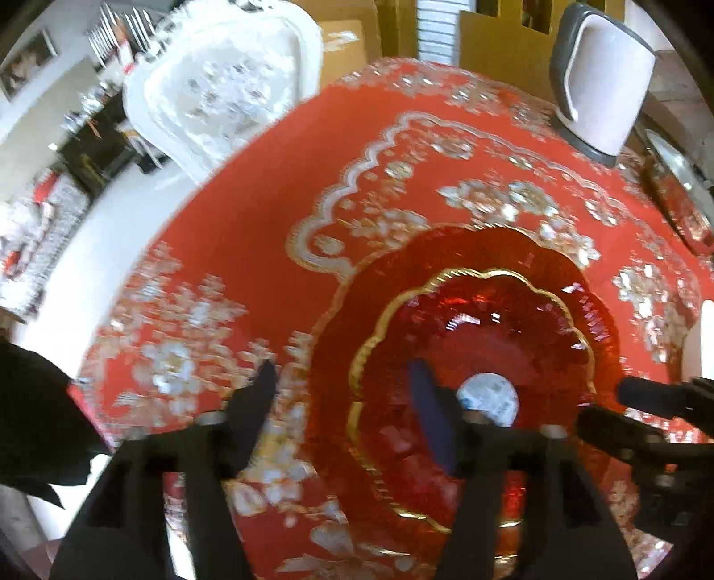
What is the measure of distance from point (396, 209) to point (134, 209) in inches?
88.87

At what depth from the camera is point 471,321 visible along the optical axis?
0.171 meters

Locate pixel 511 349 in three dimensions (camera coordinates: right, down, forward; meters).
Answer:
(0.116, 0.039, 0.163)

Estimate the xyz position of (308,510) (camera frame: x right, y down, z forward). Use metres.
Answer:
(-0.023, 0.142, 0.137)

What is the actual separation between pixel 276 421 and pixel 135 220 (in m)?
2.123

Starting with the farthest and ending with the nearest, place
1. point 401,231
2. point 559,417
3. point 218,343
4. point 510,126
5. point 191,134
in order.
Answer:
point 191,134, point 510,126, point 401,231, point 218,343, point 559,417

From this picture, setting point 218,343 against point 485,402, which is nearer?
point 485,402

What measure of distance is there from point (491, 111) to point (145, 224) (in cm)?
200.2

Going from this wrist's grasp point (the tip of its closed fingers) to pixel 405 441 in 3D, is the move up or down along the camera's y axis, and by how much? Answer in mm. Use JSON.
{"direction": "down", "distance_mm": 52}

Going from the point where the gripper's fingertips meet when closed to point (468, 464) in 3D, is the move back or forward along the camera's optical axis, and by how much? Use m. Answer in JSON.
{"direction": "back", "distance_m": 0.072}

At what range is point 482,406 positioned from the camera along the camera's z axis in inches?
5.86

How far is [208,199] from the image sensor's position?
279 millimetres

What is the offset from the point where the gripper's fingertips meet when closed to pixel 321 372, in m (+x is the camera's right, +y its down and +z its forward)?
(-0.011, 0.006, 0.006)

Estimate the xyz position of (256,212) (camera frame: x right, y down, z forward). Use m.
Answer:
(-0.086, -0.079, 0.254)

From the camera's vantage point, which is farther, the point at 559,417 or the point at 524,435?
the point at 559,417

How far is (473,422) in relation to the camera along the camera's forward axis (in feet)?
0.235

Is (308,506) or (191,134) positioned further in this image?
(191,134)

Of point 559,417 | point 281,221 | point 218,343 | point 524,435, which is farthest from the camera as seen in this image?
point 281,221

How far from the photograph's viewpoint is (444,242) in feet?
0.519

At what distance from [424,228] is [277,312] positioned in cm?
13.6

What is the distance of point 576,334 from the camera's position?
0.137 meters

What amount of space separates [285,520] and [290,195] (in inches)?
10.92

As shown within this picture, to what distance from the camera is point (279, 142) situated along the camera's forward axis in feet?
1.016

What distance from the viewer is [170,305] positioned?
0.722 ft

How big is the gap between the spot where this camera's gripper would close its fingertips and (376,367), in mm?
30

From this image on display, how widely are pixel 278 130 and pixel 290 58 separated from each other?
14.87 inches

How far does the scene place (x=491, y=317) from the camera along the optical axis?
16.8 centimetres
